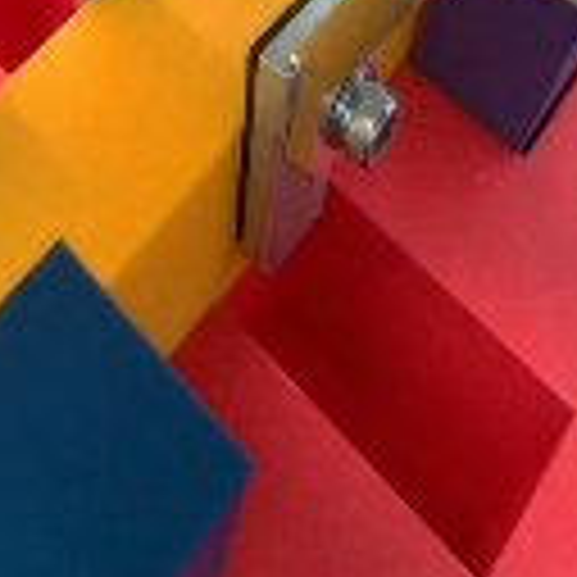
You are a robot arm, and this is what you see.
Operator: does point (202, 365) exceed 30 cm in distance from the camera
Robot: No.
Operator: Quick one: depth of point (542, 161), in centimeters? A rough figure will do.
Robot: It's roughly 17 cm from the lens.
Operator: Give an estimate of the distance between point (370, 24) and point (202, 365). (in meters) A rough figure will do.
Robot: Roughly 0.06 m.
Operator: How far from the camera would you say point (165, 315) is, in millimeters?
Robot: 126 mm or so.
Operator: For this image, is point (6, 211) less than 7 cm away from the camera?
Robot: No.
